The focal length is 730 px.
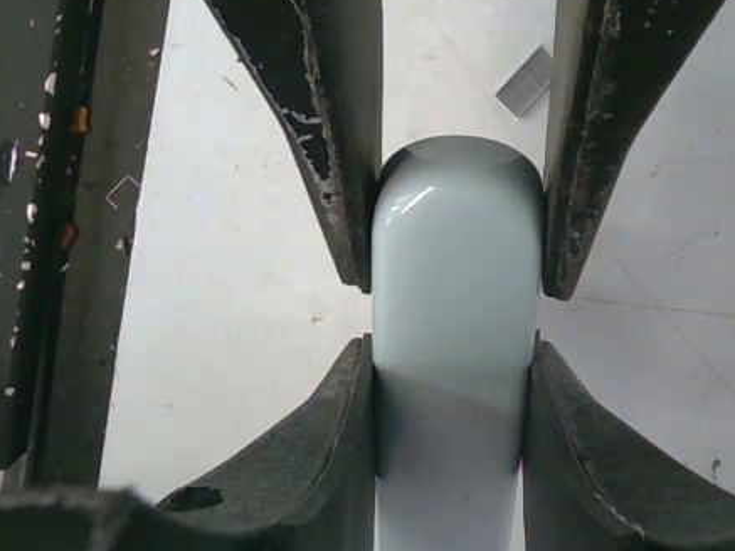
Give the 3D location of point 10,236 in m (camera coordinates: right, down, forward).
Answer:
(-0.127, -0.014, 0.278)

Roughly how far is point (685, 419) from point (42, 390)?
0.851 feet

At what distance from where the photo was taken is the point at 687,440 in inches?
11.64

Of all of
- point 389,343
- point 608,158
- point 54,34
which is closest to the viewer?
point 608,158

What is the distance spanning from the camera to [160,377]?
11.32 inches

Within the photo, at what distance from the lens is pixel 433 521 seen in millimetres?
140

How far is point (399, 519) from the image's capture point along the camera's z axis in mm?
141

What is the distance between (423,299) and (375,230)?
0.52 inches

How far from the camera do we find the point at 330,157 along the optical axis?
0.10m

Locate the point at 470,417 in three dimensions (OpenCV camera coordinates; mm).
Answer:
(18, 25, 126)

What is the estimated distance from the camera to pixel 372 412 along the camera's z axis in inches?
4.06

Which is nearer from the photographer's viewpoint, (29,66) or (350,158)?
(350,158)

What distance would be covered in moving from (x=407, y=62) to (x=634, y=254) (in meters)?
0.12

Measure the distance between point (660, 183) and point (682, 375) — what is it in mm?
81

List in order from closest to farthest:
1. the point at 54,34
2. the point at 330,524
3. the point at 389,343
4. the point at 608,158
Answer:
1. the point at 330,524
2. the point at 608,158
3. the point at 389,343
4. the point at 54,34

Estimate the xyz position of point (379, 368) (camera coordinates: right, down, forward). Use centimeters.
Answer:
(0.2, 1.6, 12.3)

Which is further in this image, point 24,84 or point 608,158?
point 24,84

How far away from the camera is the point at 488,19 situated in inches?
10.68

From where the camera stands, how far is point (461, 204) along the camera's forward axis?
10.8 cm

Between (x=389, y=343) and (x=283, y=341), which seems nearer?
(x=389, y=343)

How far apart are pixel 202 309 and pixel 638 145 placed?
0.18 m

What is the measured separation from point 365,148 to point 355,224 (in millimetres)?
12

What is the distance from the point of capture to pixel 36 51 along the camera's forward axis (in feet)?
0.89
